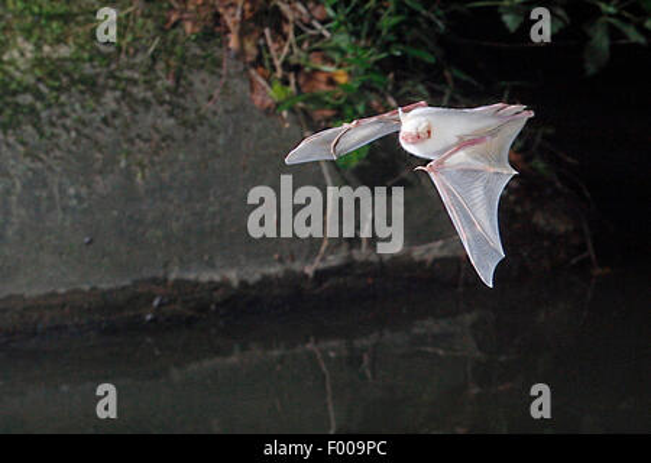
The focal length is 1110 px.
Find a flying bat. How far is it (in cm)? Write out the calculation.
Location: (450, 162)
Endpoints: (323, 130), (502, 188)
Size in the image = √((502 - 323)² + (188 - 130)²) = 188 px
Real size ≈ 16.0 cm
Distance from the camera = focal length · real size / size in the image = 1110 · 16.0 / 188 = 94.5 cm
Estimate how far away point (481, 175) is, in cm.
97.0
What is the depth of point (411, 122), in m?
0.844
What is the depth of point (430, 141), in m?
0.854
